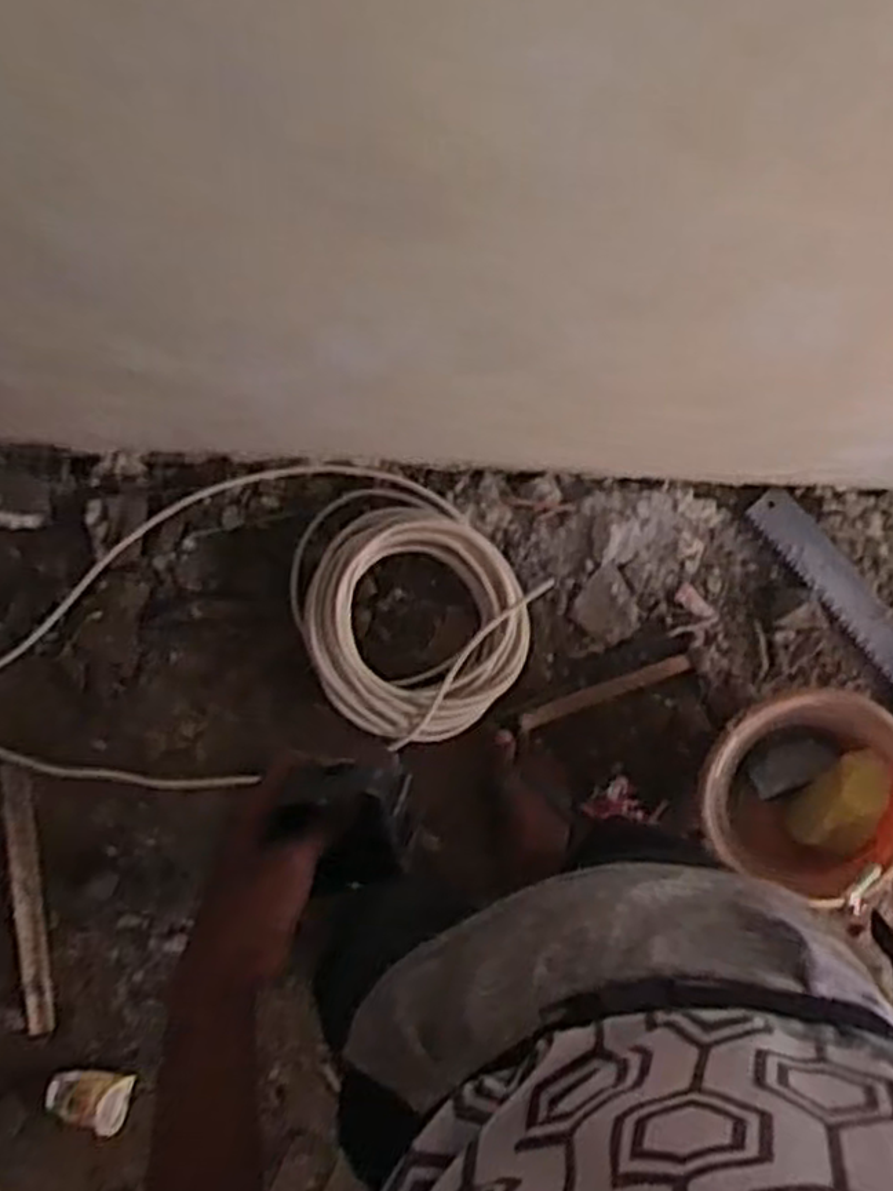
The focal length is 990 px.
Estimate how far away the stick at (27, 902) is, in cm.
130.0
